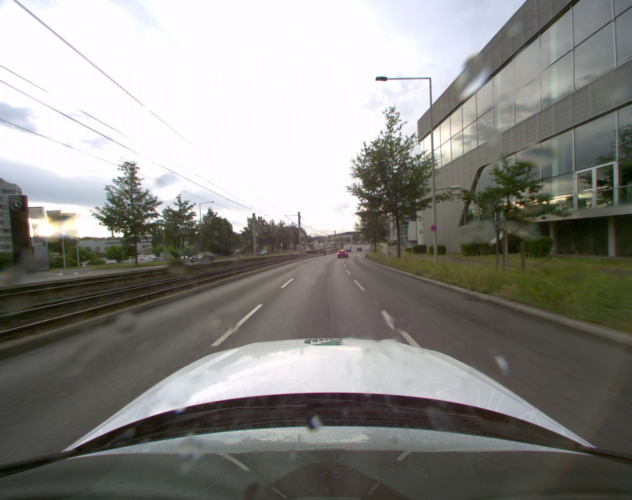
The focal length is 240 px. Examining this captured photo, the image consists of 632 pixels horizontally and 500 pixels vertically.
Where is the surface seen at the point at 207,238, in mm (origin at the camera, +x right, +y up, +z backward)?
(-23483, 2166, -49195)

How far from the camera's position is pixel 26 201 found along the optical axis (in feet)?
84.2

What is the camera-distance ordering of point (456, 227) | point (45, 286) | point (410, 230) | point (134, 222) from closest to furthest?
point (45, 286) → point (134, 222) → point (456, 227) → point (410, 230)

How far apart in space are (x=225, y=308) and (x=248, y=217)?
227 feet

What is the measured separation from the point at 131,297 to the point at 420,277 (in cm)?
1237

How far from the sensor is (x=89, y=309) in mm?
6989

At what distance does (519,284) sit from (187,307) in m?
9.05

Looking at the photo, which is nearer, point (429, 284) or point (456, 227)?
point (429, 284)

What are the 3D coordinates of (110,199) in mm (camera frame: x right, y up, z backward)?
(-24590, 5695, -27652)

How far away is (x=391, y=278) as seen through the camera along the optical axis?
40.7 ft

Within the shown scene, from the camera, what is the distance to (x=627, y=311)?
3977mm

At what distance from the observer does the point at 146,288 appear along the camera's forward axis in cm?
1025

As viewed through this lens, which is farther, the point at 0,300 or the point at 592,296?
the point at 0,300

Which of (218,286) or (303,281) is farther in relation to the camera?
(303,281)

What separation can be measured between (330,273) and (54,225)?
41.0 meters

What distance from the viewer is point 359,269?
17569 mm

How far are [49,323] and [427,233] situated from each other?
4304 centimetres

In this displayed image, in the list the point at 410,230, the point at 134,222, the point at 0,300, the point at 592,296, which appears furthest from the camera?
the point at 410,230

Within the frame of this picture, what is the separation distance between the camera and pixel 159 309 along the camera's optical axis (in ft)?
20.5

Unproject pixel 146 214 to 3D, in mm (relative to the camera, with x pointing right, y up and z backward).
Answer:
(-21516, 4143, -29259)

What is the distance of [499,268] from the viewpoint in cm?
866

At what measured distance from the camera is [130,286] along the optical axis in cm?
1039

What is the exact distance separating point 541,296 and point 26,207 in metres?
42.6
